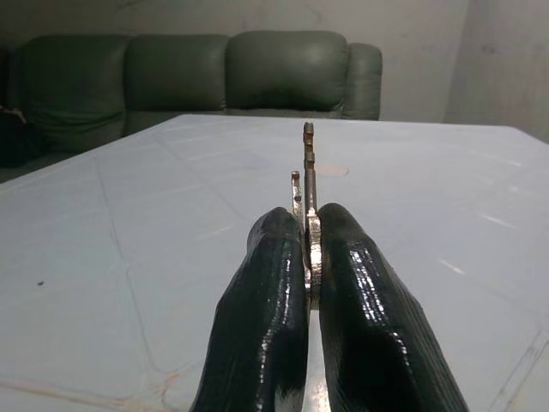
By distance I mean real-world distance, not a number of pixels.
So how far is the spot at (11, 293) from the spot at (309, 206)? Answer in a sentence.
The spot at (309, 206) lies at a distance from the spot at (11, 293) of about 22.3 cm.
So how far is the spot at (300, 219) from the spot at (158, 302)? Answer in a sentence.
The spot at (158, 302) lies at a distance from the spot at (300, 219) of about 15.1 cm.
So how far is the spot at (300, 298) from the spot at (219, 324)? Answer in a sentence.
The spot at (219, 324) lies at a distance from the spot at (300, 298) of about 1.6 cm.
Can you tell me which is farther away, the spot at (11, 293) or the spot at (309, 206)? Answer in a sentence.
Comparing how far the spot at (11, 293) and the spot at (309, 206) are from the camera, the farther is the spot at (11, 293).
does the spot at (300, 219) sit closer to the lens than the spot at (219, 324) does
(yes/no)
no
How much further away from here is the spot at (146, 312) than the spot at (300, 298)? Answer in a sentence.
From the viewpoint, the spot at (146, 312) is farther than the spot at (300, 298) by approximately 14.0 cm.
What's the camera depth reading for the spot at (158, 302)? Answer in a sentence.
Looking through the camera, the spot at (158, 302) is about 21.3 cm away.
